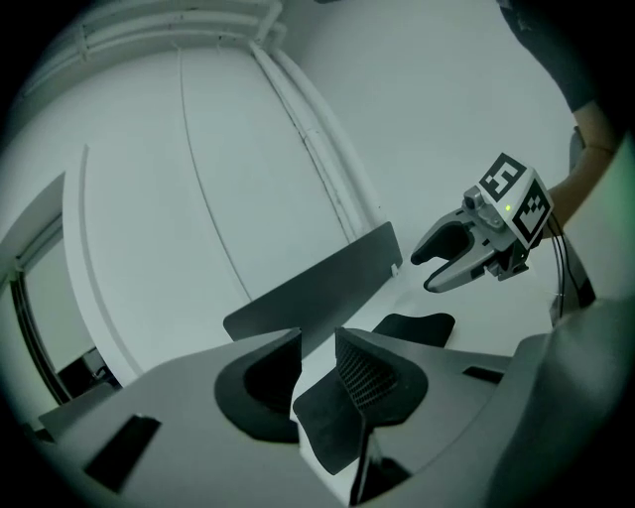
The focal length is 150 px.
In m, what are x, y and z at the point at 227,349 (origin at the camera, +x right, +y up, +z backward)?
(-0.050, -0.052, -0.068)

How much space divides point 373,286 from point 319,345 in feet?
1.057

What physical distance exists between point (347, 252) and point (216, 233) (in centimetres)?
45.0

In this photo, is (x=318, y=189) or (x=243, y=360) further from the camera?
(x=318, y=189)

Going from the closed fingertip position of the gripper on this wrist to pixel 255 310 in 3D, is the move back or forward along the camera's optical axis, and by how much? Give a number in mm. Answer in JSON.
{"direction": "forward", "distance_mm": 242}

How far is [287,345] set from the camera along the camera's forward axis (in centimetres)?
8.5

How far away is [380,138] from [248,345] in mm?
1015

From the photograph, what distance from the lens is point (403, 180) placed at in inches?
27.64

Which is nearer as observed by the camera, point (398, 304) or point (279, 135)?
point (398, 304)

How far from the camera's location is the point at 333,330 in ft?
1.572

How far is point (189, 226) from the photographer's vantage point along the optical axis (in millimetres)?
379

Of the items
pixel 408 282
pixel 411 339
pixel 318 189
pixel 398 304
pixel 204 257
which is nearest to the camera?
pixel 411 339

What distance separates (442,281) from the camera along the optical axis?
0.147m

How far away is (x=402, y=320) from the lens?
0.400m

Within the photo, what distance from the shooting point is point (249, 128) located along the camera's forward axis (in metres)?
0.513

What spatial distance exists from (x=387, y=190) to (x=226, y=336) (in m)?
1.020

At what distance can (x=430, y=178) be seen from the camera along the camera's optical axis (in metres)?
0.605

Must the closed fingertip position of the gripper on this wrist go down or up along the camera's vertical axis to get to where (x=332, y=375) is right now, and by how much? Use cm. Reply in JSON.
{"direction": "down", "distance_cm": 25.7}

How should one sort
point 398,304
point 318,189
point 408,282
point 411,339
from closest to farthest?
point 411,339
point 398,304
point 408,282
point 318,189

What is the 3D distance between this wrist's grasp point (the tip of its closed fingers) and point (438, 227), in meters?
0.223

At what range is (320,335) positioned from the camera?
44.9 cm

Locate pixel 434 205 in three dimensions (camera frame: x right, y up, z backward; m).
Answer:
(0.605, 0.260, -0.642)

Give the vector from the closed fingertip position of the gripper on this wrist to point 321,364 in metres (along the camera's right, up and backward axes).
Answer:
(0.005, -0.264, -0.270)

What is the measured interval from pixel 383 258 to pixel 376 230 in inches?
5.16

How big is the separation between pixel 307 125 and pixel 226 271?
2.398 feet

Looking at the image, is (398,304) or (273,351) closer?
(273,351)

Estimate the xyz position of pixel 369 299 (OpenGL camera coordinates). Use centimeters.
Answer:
(21.4, -17.9, -58.6)
